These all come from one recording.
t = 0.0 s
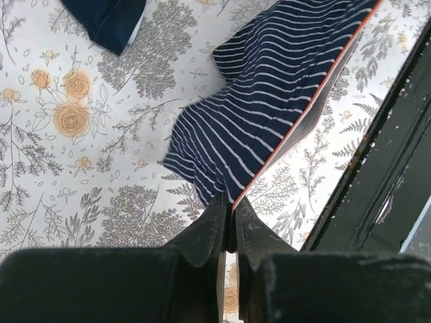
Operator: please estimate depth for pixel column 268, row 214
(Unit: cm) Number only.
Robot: 38.1
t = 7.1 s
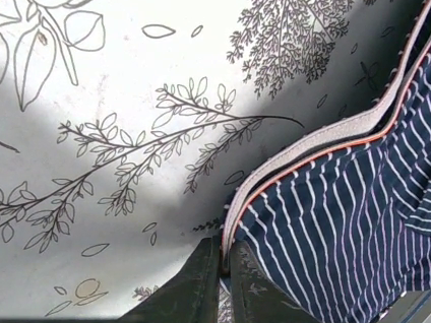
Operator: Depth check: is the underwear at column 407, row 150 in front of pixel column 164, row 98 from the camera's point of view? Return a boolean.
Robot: False
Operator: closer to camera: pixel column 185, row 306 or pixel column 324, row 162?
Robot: pixel column 185, row 306
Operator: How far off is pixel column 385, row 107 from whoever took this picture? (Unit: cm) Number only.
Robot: 16.9
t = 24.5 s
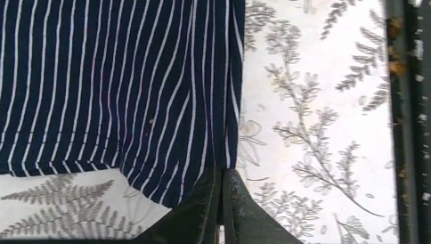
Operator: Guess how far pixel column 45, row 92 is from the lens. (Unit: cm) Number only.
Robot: 19.8
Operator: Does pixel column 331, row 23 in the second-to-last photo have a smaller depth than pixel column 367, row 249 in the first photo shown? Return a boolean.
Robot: True
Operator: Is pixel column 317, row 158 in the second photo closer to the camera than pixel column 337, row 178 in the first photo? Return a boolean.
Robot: True
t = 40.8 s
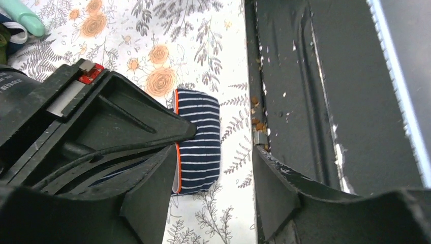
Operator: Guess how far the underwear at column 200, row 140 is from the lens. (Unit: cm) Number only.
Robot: 19.4
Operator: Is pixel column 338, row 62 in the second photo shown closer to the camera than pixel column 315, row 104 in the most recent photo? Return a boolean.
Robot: True
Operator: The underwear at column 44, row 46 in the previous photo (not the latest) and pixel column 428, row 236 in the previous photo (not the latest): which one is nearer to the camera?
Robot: underwear at column 44, row 46 in the previous photo (not the latest)
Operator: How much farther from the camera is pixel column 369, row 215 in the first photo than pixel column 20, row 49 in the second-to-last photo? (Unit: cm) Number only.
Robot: 20.0
